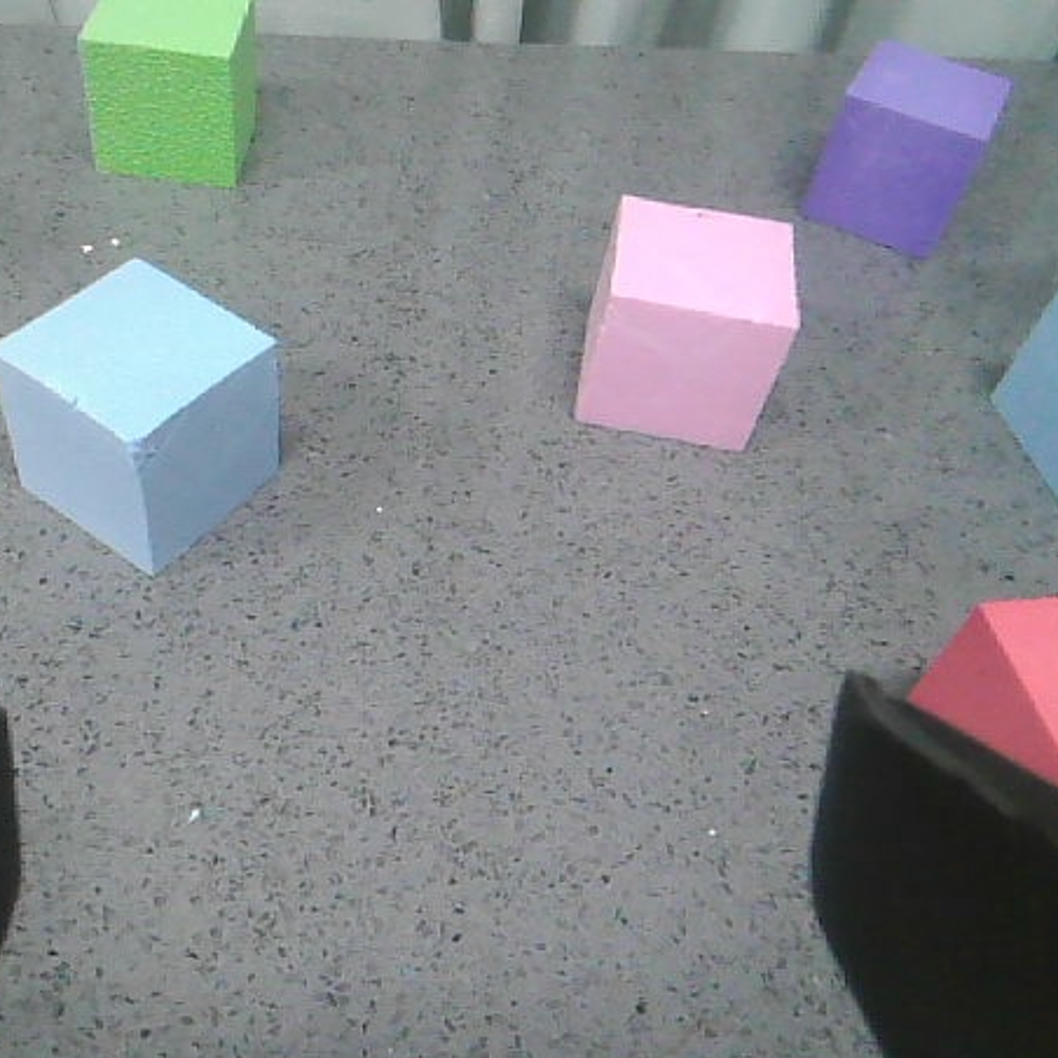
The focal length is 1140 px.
Query: Say how far the purple cube at (x=916, y=122) is from the red block at (x=1052, y=679). (in mm) Use a full sentence.
Result: The distance of the purple cube at (x=916, y=122) from the red block at (x=1052, y=679) is about 275 millimetres.
Query: Edge to edge, how wide is the purple cube? (in mm) Use a full sentence.
Result: Width-wise, the purple cube comes in at 59 millimetres.
Query: Which is more close to camera, the purple cube or the red block at (x=1052, y=679)? Use a full sentence.
Result: The purple cube and the red block at (x=1052, y=679) differ in depth, and the closer of them is the red block.
